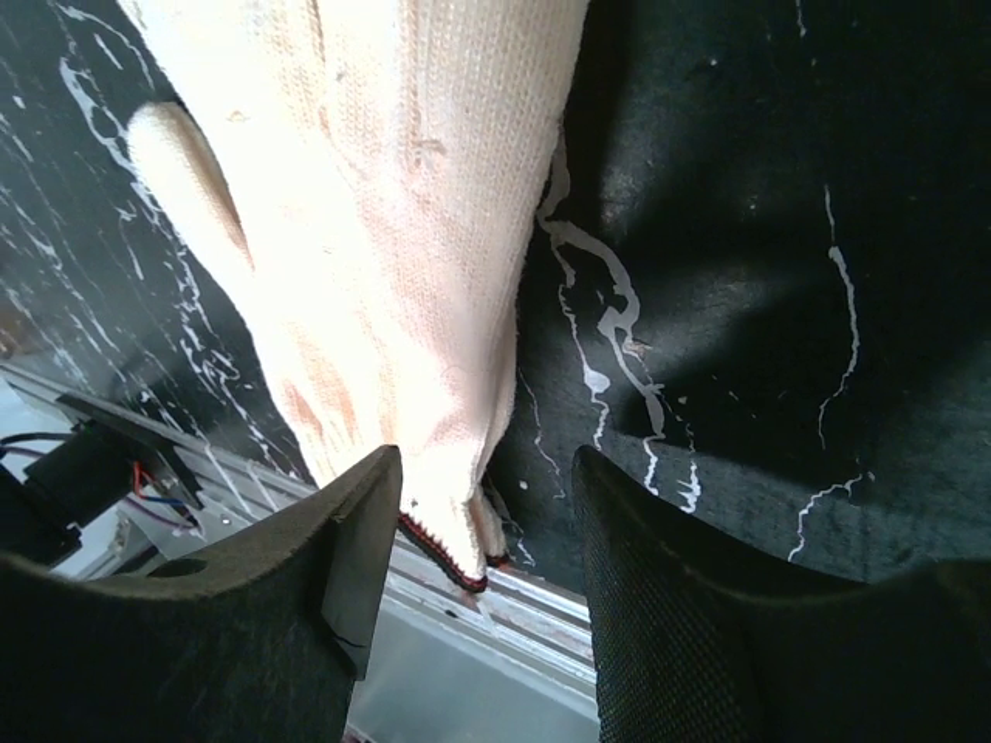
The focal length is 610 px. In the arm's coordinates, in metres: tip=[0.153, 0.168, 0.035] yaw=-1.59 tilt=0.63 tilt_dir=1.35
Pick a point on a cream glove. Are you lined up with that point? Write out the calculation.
Cream glove: at (360, 194)
Going straight down, the gripper lands at: (541, 399)
Gap right in the picture ~ -0.036 m
Gap up in the picture ~ 0.056 m
Picture right, in the arm's axes = (cos(yaw), sin(yaw)) = (cos(-1.59), sin(-1.59)) = (-0.019, -1.000)
Picture up, in the arm's axes = (-sin(yaw), cos(yaw)) = (1.000, -0.019)
Move = gap right * picture right + gap up * picture up = -0.036 * (-0.019, -1.000) + 0.056 * (1.000, -0.019) = (0.057, 0.035) m
Goal = tip + move = (0.153, 0.168) + (0.057, 0.035) = (0.210, 0.203) m
Distance to move = sqrt(0.057**2 + 0.035**2) = 0.067 m
Lined up (within 0.02 m)? 0.067 >= 0.02, so no
